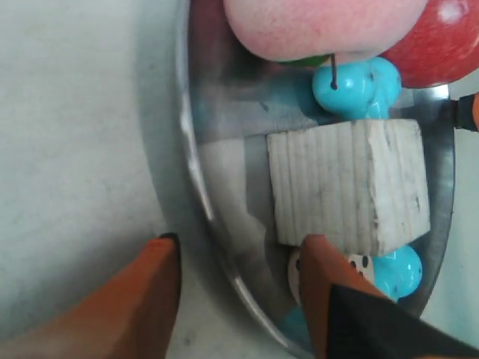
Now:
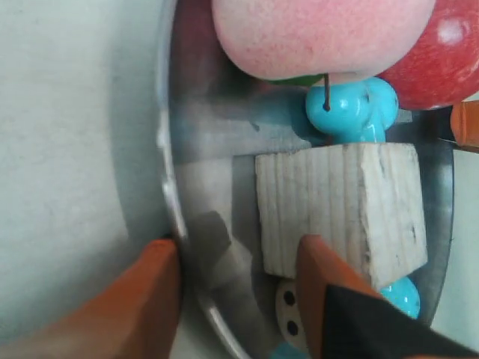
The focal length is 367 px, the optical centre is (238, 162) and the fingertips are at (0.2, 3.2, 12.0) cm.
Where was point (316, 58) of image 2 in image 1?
[324, 39]
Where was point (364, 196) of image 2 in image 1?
[371, 168]
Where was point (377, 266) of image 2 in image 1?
[384, 232]
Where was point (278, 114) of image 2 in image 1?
[288, 96]
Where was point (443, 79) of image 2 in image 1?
[443, 57]
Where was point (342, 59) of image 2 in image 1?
[348, 39]
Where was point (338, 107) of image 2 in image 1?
[344, 86]
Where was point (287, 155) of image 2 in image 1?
[297, 133]
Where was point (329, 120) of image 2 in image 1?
[336, 98]
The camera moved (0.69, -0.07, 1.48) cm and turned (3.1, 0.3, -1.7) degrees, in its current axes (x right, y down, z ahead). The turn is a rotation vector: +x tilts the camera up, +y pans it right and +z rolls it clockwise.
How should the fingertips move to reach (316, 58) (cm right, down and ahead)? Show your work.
Same point in image 1: (324, 39)
Lens distortion: small
Without the rotation = (324, 39) rotated by (-3.1, -0.3, 1.7) degrees = (324, 63)
Parallax in x = 324 - 316 = 8 px, too small to triangulate
Depth by eye ≈ 11.9 cm
Right of the camera = (x - centre x) · depth / focal length = (316 - 238) · 11.9 / 367 = 2.5 cm
Down from the camera = (y - centre y) · depth / focal length = (58 - 162) · 11.9 / 367 = -3.4 cm
Offset = (right, down, depth) - fingertips = (2.5, -3.4, 11.9) - (0.2, 3.2, 12.0) = (2.3, -6.6, -0.1) cm
If I closed now, would that point be between the fingertips? no
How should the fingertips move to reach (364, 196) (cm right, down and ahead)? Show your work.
Same point in image 1: (371, 168)
Lens distortion: small
Without the rotation = (371, 168) rotated by (-3.1, -0.3, 1.7) degrees = (369, 192)
Parallax in x = 369 - 364 = 5 px, too small to triangulate
Depth by eye ≈ 12.1 cm
Right of the camera = (x - centre x) · depth / focal length = (364 - 238) · 12.1 / 367 = 4.2 cm
Down from the camera = (y - centre y) · depth / focal length = (196 - 162) · 12.1 / 367 = 1.1 cm
Offset = (right, down, depth) - fingertips = (4.2, 1.1, 12.1) - (0.2, 3.2, 12.0) = (4.0, -2.1, 0.1) cm
If I closed now, would that point be between the fingertips? no
